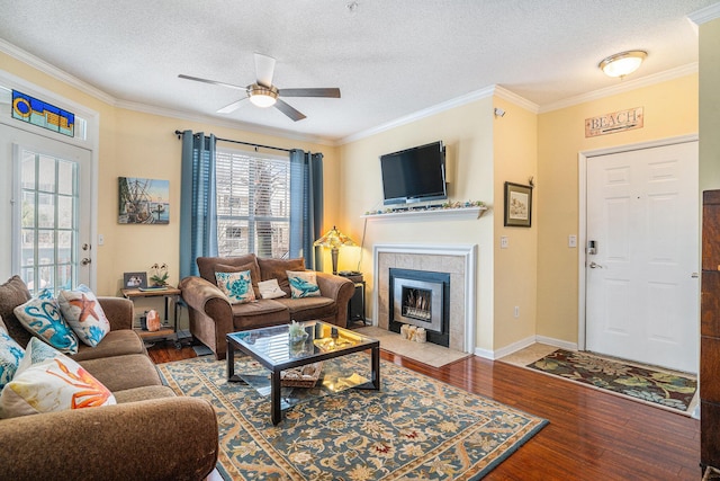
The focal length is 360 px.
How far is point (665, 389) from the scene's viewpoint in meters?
2.78

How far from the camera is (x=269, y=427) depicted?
2205mm

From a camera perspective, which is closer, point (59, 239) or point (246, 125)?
point (59, 239)

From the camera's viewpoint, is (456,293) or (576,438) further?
(456,293)

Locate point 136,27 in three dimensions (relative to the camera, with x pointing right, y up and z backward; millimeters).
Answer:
(-1550, 1476, -2498)

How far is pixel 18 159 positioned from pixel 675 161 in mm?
5520

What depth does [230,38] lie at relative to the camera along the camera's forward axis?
2627mm

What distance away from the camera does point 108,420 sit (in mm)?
1043

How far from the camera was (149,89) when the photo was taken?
356cm

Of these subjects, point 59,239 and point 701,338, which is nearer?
point 701,338

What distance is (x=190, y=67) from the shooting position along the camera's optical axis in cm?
309

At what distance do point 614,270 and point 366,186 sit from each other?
9.96 ft

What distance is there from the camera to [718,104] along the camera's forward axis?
2.27 meters

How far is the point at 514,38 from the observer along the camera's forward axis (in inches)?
103

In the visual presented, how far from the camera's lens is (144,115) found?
404 cm

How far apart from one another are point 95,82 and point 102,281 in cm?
195

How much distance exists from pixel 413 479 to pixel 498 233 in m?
2.46

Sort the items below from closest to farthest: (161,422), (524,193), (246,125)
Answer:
(161,422) → (524,193) → (246,125)

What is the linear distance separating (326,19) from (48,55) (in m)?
2.36

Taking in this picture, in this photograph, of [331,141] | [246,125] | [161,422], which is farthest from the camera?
[331,141]

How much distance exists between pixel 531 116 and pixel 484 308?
7.12 feet

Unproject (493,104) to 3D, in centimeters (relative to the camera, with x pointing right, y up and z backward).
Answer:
(130, 132, -350)

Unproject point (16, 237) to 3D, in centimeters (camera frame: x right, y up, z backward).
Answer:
(-276, 3, -289)
